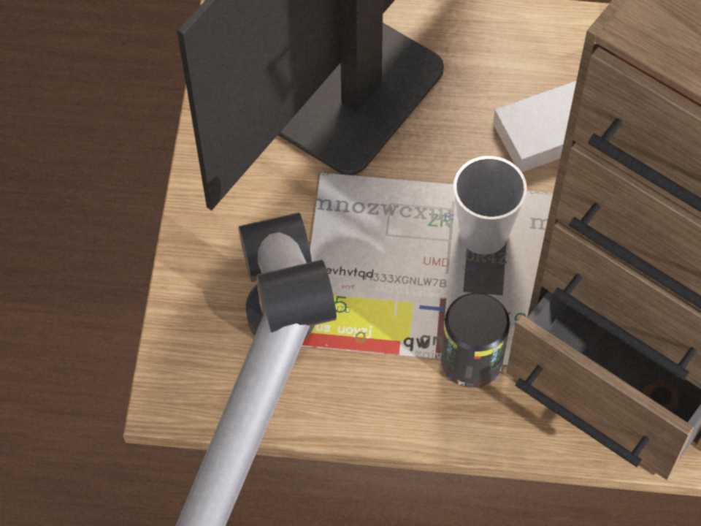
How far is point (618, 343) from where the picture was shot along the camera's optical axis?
193.0 centimetres

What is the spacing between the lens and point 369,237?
6.607ft

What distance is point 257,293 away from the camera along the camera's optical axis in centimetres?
193.9

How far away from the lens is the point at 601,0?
10.952 ft

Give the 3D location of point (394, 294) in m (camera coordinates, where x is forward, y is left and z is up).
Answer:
(1.977, -0.054, -0.038)

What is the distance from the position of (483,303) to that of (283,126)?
339 mm

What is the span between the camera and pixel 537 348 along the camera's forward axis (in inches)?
71.27

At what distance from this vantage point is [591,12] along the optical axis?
2176mm

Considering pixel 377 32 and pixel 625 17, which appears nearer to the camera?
pixel 625 17

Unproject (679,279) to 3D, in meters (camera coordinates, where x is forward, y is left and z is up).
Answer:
(1.598, -0.324, -0.016)

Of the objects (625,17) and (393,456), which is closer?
(625,17)

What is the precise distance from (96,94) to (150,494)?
0.854 m

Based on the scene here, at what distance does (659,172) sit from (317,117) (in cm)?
69.7

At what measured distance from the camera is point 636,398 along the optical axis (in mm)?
1749

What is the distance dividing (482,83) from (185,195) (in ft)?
1.363

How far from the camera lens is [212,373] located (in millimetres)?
1931

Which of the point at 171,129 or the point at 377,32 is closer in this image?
the point at 377,32
